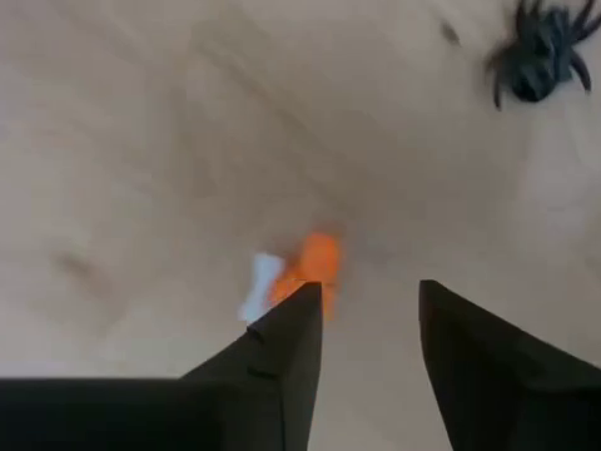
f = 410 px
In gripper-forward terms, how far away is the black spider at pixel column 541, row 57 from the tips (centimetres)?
About 2.5 cm.

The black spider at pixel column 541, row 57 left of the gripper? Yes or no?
No.

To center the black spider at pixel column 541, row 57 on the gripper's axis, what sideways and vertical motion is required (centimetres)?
Right by 4.8 cm, then up by 6.0 cm.

